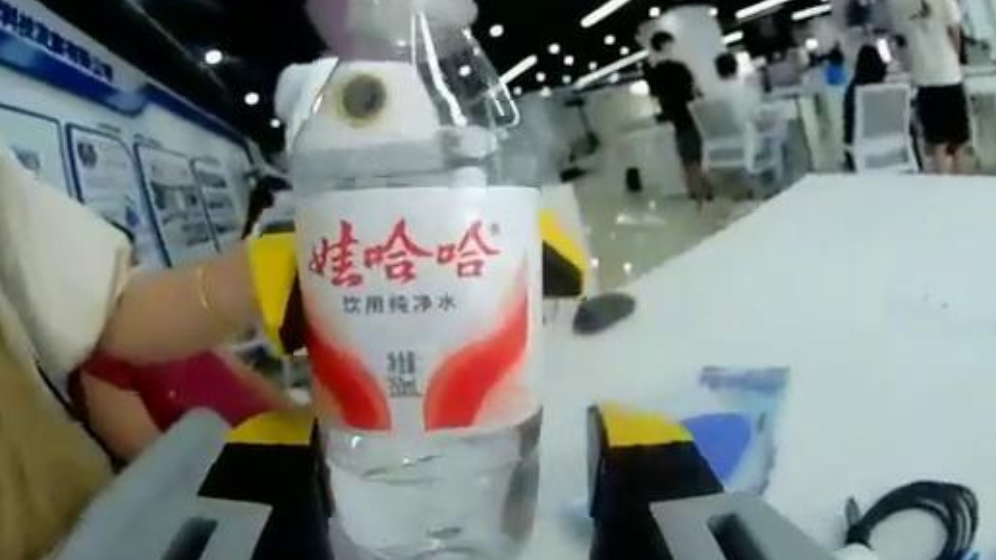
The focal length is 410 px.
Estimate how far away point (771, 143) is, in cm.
224.8
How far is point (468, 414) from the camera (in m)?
0.07
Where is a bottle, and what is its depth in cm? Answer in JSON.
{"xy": [415, 172], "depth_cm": 7.2}
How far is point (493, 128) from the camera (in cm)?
7.9
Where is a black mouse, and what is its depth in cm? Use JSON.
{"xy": [599, 311], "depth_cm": 54.5}
